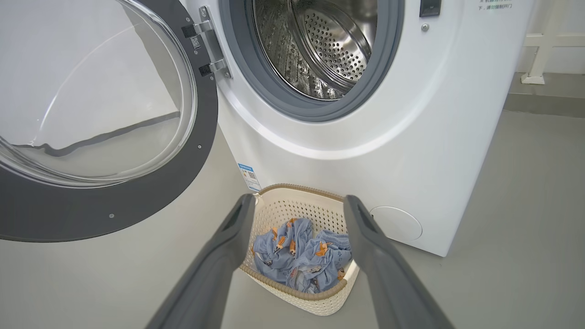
| distance camera to the clothes at pixel [301, 260] | 421 millimetres |
| distance camera to point [344, 34] | 592 millimetres |
| distance camera to the blue label sticker at pixel [249, 176] | 711 millimetres |
